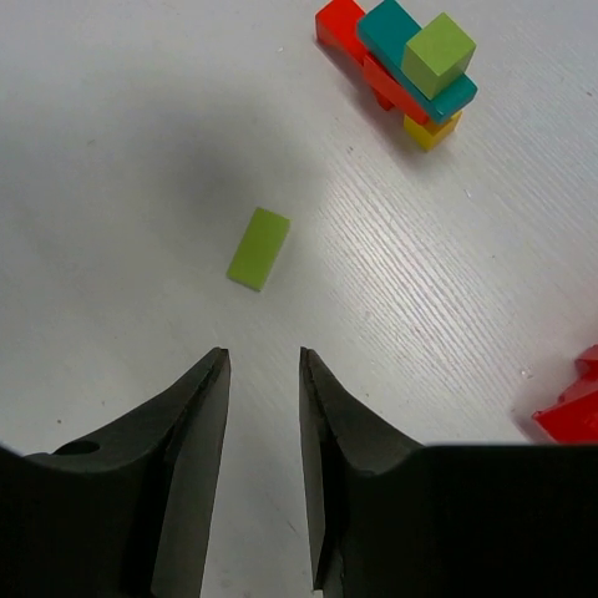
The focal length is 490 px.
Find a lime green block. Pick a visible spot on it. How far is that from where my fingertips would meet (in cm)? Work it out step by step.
Where the fingertips would meet: at (263, 360), depth ≈ 14.9 cm
Lime green block: at (265, 233), depth ≈ 32.2 cm
Ahead = object depth - fingertip depth = 32.2 - 14.9 = 17.3 cm
Right of the fingertips ≈ -0.6 cm
Down from the fingertips ≈ -6.4 cm
Straight-line distance = √(ahead² + right² + down²) = √(17.3² + (-0.6)² + (-6.4)²) = 18.5 cm
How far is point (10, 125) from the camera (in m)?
0.364
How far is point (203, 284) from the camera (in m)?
0.334
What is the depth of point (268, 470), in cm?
31.7
